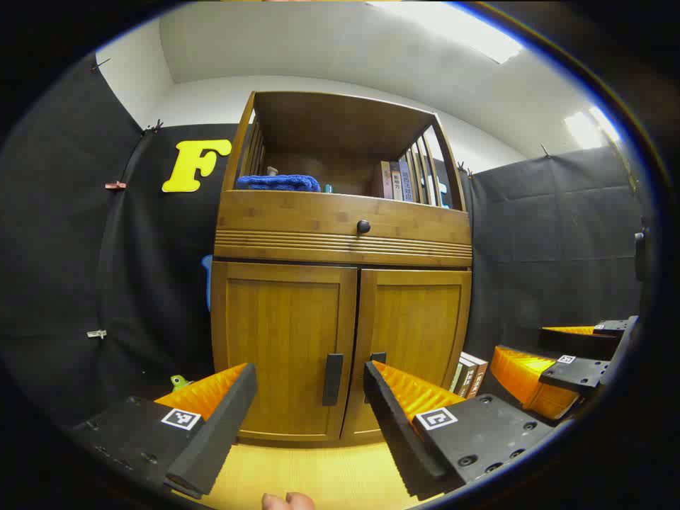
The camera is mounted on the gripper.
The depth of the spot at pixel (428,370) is 17.6in.
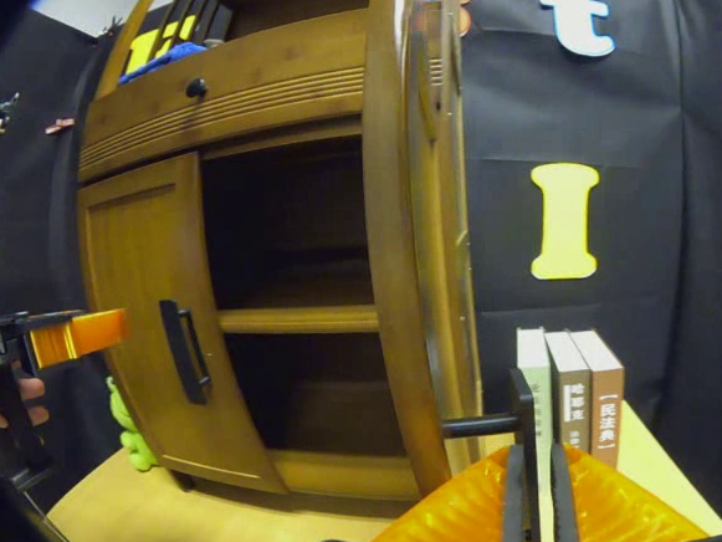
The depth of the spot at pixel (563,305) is 35.9in.
